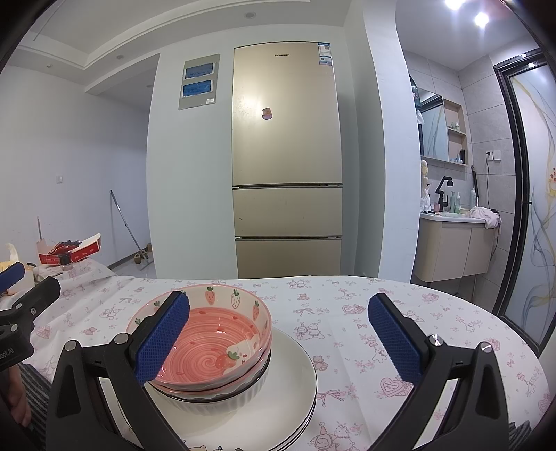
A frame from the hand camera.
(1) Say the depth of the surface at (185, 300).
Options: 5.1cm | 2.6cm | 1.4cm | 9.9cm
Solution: 9.9cm
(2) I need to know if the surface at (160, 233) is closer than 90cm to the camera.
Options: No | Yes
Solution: No
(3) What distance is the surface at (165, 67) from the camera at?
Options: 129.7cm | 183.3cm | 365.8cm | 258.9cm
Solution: 129.7cm
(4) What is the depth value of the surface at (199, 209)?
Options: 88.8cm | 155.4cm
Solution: 155.4cm
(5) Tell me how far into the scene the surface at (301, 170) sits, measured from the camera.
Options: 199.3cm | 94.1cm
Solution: 94.1cm
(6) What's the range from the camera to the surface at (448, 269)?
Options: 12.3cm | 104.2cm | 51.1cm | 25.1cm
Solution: 104.2cm
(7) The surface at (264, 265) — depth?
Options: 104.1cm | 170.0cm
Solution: 104.1cm
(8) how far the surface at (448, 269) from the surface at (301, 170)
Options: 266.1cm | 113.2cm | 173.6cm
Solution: 113.2cm
